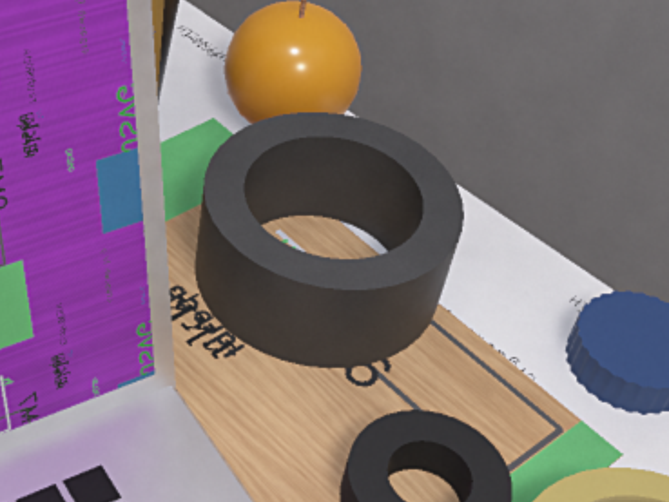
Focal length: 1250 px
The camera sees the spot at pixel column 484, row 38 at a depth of 96 centimeters.
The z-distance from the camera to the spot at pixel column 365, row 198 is 58 centimeters.
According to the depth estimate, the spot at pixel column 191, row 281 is 55 centimeters from the camera.
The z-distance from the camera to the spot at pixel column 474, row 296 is 57 centimeters.
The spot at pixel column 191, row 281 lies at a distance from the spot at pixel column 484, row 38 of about 48 centimeters.
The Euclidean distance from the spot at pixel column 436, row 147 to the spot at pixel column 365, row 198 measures 47 centimeters.
